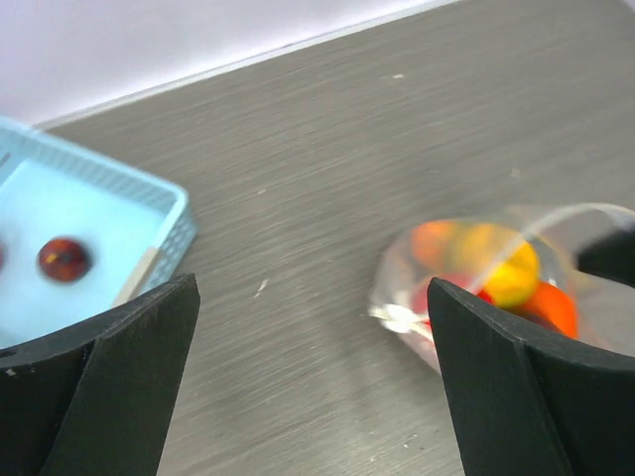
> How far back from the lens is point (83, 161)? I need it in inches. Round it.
17 inches
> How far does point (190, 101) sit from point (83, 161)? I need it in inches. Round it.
7 inches
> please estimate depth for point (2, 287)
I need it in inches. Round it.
17 inches
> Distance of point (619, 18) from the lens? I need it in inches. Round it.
23 inches
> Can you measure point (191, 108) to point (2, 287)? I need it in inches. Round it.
12 inches
